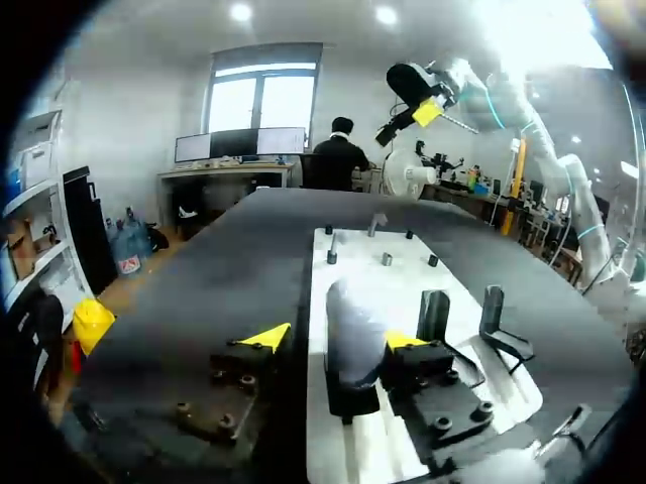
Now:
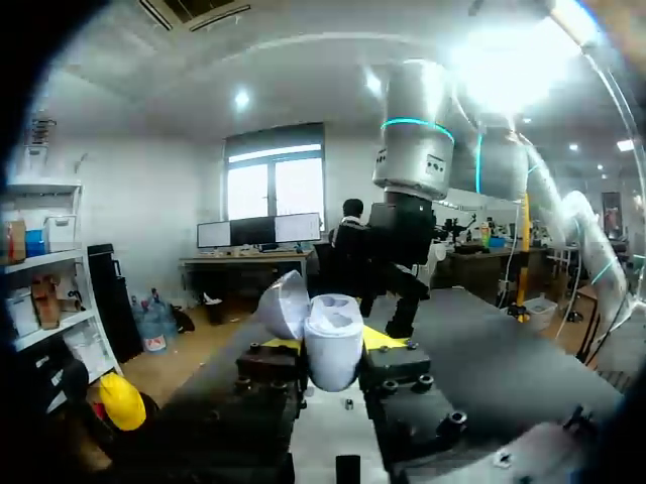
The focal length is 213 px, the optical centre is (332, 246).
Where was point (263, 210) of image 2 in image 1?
[247, 122]
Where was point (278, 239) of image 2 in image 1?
[259, 151]
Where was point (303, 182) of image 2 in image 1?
[291, 97]
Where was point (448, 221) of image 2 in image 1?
[437, 155]
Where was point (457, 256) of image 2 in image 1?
[442, 189]
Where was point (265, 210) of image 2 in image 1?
[249, 122]
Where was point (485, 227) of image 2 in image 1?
[472, 171]
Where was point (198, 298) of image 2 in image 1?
[173, 213]
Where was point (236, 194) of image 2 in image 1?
[219, 107]
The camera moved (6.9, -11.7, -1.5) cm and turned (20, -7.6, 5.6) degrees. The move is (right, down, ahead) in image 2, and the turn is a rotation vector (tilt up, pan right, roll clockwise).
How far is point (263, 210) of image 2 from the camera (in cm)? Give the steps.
Same point in image 1: (247, 122)
Lens distortion: too large to triangulate
Depth by eye ≈ 301.1 cm
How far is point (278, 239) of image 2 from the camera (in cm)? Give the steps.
Same point in image 1: (259, 151)
Lens distortion: too large to triangulate
Depth by eye ≈ 256.6 cm
